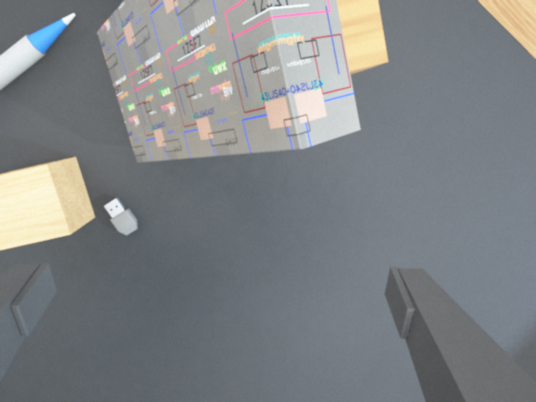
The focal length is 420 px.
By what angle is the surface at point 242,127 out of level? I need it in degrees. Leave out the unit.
57
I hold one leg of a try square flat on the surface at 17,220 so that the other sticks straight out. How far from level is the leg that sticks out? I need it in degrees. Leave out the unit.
90
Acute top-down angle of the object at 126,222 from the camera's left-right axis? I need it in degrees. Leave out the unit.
59
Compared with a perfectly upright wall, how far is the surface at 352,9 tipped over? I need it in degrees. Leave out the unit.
90
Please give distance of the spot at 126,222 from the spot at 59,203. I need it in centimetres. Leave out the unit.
6.0
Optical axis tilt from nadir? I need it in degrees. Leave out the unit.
12
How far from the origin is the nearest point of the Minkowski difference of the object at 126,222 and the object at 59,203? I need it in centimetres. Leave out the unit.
1.2
